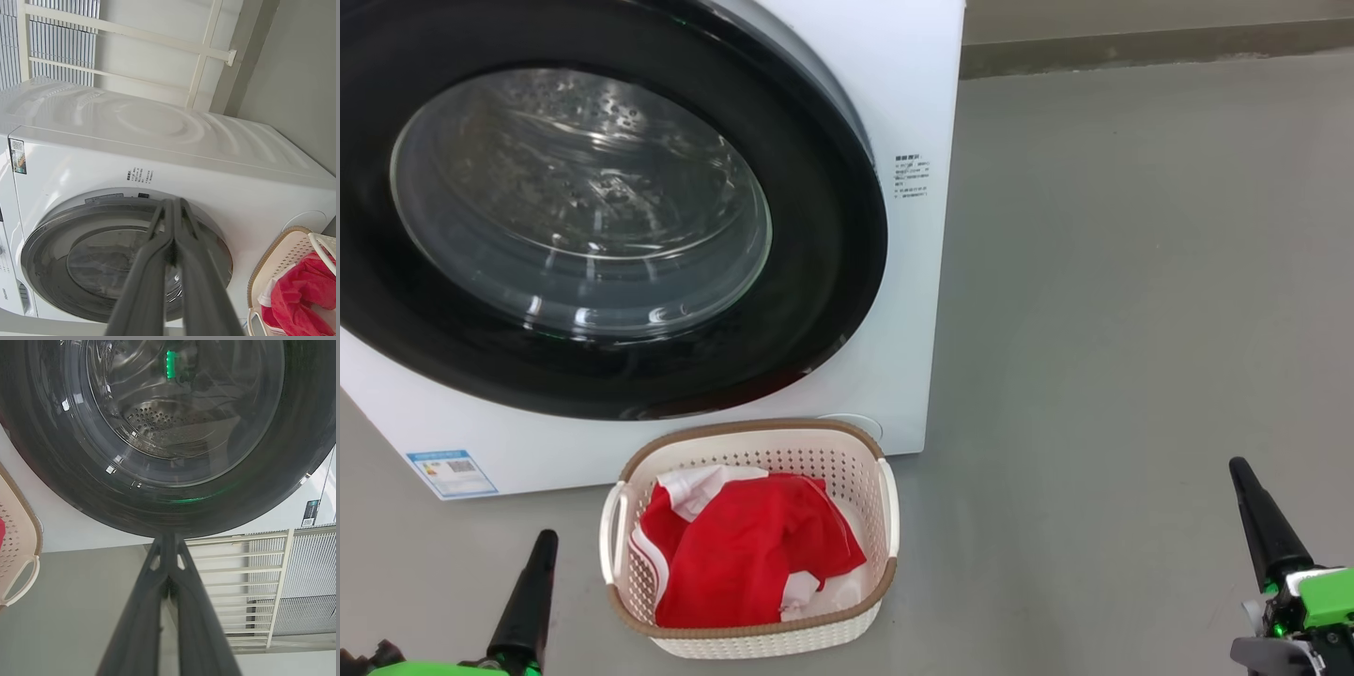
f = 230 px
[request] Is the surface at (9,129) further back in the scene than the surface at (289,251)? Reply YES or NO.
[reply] NO
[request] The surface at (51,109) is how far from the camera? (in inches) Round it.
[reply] 19 in
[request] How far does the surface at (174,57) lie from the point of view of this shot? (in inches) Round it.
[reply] 43 in
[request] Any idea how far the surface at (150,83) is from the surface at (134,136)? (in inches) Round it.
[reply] 29 in
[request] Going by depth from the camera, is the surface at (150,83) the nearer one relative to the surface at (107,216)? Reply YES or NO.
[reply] NO
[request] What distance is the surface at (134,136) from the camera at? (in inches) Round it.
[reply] 18 in
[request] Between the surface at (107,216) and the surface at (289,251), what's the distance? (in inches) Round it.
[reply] 14 in
